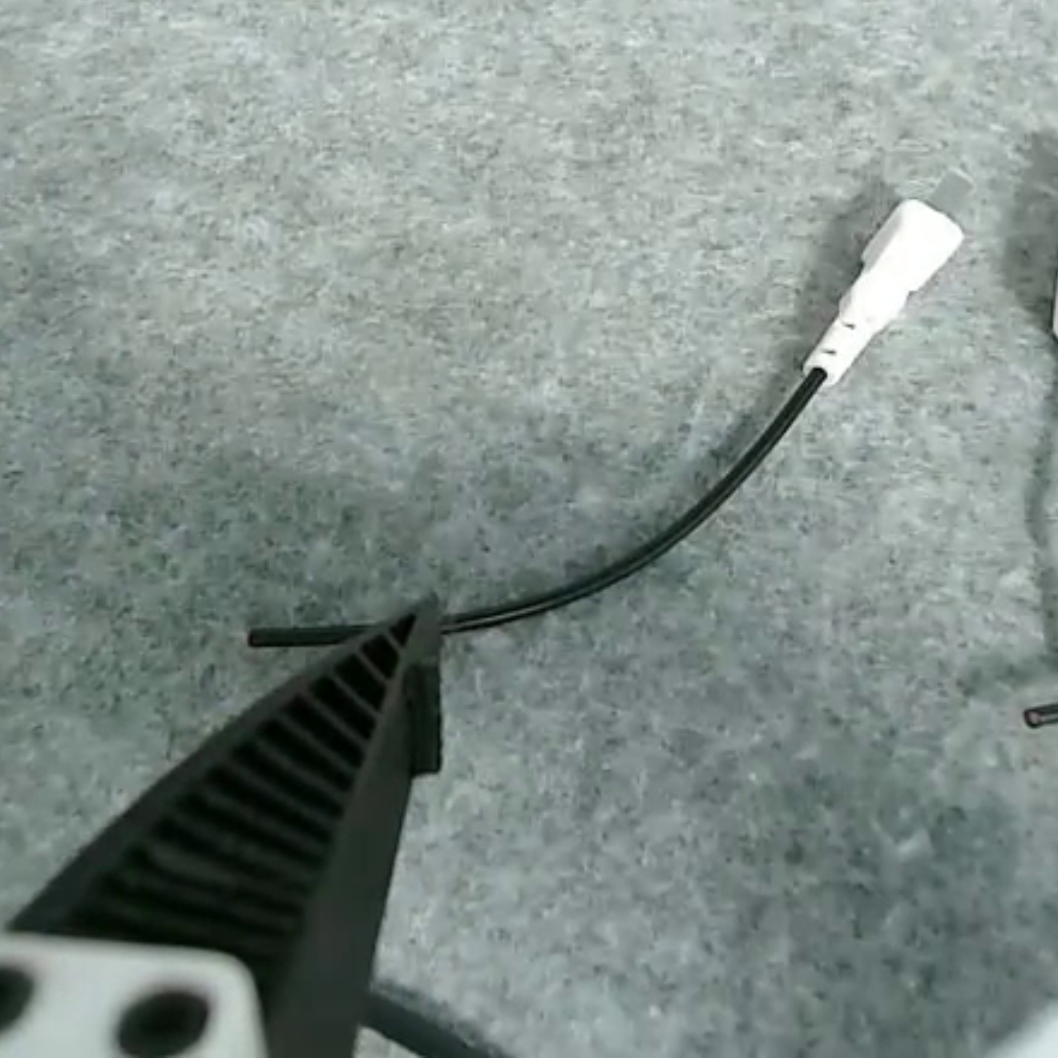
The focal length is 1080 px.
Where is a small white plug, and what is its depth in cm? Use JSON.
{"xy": [919, 239], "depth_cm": 21.4}
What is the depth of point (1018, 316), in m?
0.23
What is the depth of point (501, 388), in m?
0.22
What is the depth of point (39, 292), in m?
0.23
